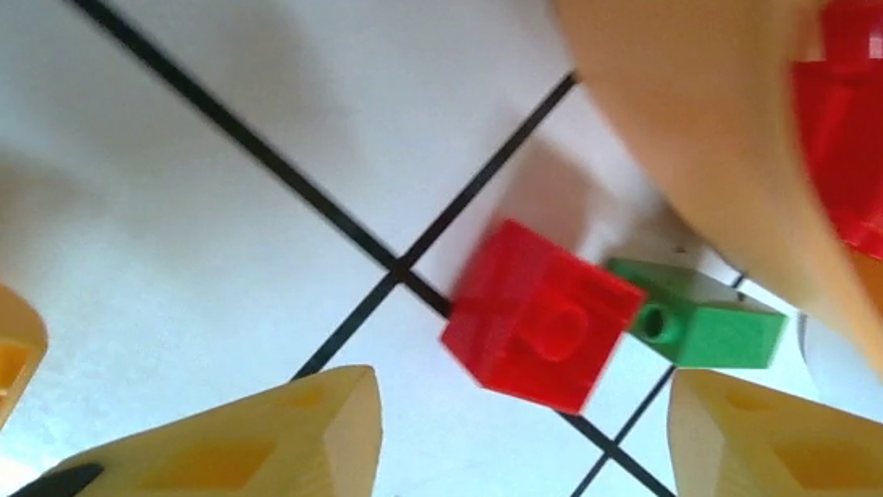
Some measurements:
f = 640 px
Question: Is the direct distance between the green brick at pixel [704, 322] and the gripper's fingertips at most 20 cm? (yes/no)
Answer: yes

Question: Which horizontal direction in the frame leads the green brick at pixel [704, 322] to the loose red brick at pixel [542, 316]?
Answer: left

